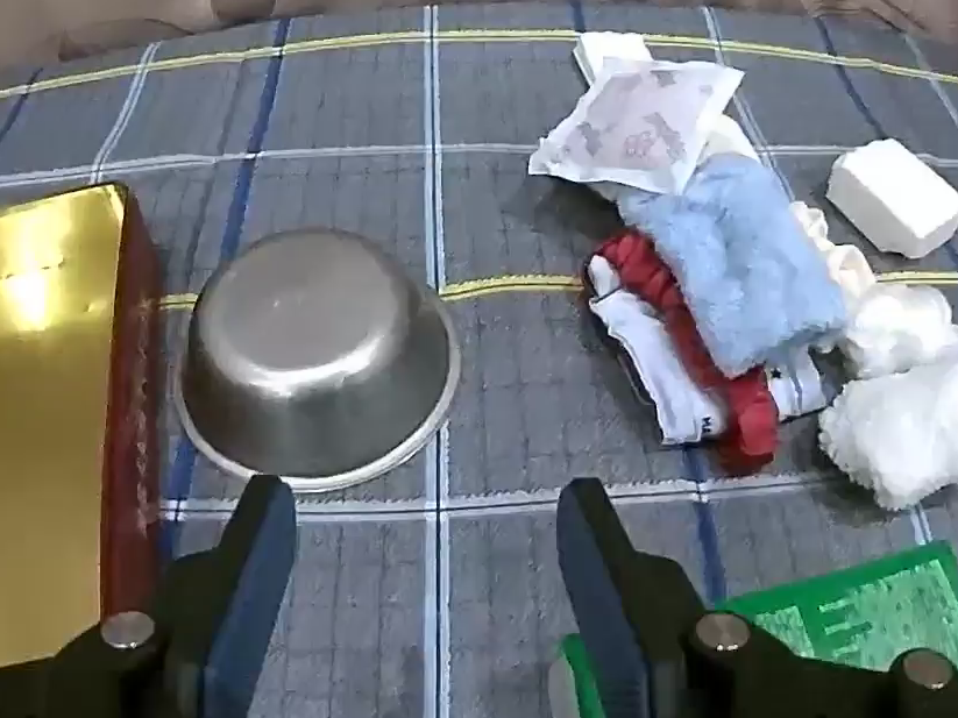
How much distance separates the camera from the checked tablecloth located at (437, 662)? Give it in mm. 224 mm.
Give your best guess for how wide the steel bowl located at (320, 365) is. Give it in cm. 11.4 cm.
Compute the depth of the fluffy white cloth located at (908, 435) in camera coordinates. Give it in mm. 229 mm.
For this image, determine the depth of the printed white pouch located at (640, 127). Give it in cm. 31.3 cm.
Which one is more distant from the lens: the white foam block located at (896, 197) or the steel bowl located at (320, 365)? The white foam block.
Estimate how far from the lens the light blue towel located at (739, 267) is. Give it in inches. 10.6 in.
